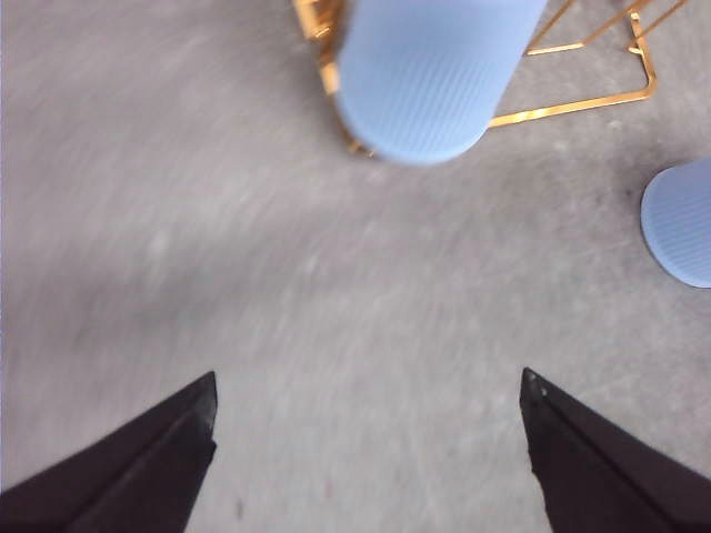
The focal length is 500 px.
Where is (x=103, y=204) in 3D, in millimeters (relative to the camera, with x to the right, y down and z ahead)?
(-136, -31, 260)

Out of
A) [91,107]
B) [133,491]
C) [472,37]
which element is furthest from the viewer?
[91,107]

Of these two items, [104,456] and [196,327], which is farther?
[196,327]

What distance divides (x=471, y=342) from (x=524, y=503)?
92 mm

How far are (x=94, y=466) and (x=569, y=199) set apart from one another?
1.013 ft

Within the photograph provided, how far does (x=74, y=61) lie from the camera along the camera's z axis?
0.270m

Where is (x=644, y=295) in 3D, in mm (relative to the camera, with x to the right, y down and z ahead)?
(176, 19, 326)

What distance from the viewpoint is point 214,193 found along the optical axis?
274 mm

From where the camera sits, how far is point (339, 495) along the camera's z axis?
0.850 feet

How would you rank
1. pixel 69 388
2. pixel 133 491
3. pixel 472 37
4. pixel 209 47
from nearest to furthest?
pixel 133 491 → pixel 472 37 → pixel 69 388 → pixel 209 47

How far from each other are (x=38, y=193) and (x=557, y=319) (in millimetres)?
293

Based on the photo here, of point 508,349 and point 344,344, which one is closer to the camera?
point 344,344

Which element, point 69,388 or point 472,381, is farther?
point 472,381

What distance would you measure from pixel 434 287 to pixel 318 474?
0.392ft

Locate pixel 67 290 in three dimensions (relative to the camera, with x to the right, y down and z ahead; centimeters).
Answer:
(-14.8, 1.2, 24.8)

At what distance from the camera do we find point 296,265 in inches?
10.90

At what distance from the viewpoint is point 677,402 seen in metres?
0.316

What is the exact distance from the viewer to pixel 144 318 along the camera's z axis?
0.833 feet

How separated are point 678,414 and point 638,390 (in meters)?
0.031

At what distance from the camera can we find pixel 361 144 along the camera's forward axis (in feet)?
0.978

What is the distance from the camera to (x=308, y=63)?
302 millimetres

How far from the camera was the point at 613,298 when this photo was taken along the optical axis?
32.0 cm
